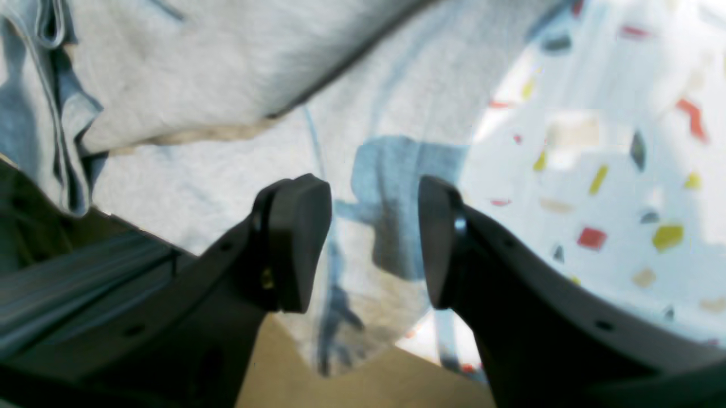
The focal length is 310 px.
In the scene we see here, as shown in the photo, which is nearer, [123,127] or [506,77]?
[506,77]

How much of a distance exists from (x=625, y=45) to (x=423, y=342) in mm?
167

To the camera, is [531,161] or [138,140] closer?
[531,161]

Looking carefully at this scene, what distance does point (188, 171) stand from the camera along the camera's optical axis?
0.661 ft

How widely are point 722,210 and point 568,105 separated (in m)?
0.07

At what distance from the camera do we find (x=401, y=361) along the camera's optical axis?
0.605 ft

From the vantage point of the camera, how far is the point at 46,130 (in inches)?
8.74

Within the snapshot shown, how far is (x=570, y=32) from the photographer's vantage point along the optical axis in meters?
0.13

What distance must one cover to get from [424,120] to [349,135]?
0.04 meters

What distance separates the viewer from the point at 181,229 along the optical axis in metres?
0.21

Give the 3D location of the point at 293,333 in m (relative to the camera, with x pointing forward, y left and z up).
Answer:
(0.199, 0.045, -0.082)

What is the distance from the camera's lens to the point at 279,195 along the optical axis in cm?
8.6

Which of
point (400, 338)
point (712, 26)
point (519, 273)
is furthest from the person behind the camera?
point (400, 338)

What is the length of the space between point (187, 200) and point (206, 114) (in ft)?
0.19

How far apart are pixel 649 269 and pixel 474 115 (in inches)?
3.97

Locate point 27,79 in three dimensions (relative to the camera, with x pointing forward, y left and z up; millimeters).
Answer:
(217, 240, 90)

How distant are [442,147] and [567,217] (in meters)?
0.07

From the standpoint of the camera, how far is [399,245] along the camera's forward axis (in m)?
0.17

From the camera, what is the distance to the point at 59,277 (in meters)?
0.28

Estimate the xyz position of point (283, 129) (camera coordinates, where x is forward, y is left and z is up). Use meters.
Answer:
(0.183, 0.047, 0.044)

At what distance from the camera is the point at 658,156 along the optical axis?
12.5 centimetres

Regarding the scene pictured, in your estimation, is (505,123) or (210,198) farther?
(210,198)

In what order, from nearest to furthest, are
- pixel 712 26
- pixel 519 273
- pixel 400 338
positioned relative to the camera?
pixel 519 273
pixel 712 26
pixel 400 338
